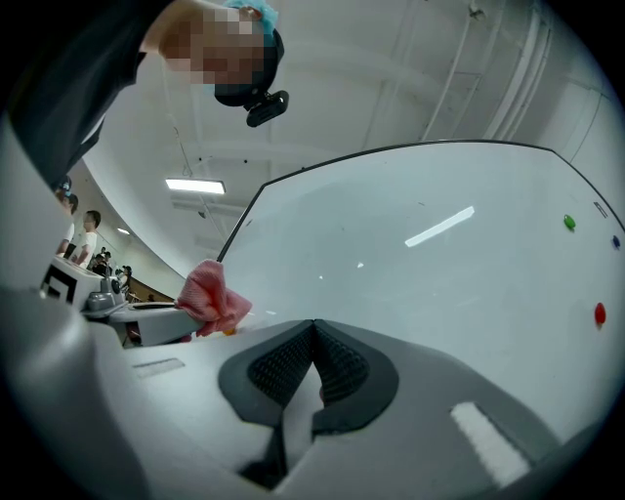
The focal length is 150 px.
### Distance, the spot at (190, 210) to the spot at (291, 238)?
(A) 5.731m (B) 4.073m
B

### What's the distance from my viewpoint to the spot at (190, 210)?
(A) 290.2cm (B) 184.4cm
A

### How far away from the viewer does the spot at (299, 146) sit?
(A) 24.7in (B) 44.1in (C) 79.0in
C

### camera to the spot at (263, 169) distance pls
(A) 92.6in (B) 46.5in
A

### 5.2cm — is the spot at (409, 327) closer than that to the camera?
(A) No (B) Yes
A

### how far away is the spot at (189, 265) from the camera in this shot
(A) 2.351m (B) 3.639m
B

